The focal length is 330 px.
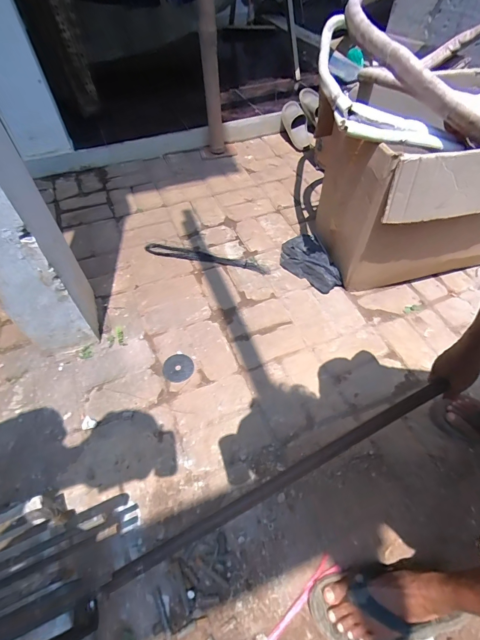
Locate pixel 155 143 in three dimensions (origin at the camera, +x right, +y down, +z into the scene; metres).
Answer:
(-0.437, -0.905, 1.689)

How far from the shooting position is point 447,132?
79.7 cm

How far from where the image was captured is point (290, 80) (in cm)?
212.5

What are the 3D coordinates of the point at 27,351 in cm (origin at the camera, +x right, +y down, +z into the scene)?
(-64.2, 9.4, 99.3)

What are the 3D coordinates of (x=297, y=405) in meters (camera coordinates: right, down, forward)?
(0.152, 0.228, 0.873)

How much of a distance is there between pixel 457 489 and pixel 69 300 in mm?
1030

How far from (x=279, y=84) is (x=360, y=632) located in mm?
2501

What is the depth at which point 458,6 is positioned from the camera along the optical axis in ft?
4.855

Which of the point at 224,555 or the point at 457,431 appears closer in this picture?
the point at 224,555

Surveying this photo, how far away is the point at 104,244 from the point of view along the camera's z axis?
1.307m

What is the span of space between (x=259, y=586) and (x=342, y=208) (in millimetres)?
959

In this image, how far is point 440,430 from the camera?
31.82 inches

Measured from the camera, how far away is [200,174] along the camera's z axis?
1.696 meters

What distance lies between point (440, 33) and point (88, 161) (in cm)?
182.8

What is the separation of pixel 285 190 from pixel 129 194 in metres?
0.727

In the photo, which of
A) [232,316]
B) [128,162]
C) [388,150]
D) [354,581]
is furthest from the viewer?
[128,162]

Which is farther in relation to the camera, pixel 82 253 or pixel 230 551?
pixel 82 253

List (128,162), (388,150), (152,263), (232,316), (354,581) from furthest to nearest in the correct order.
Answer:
(128,162), (152,263), (232,316), (388,150), (354,581)

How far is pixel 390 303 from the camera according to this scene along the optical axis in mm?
1087

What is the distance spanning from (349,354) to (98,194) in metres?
1.346

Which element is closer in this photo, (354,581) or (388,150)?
(354,581)

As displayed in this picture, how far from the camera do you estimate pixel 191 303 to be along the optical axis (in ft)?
3.597

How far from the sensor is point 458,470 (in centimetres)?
77.8
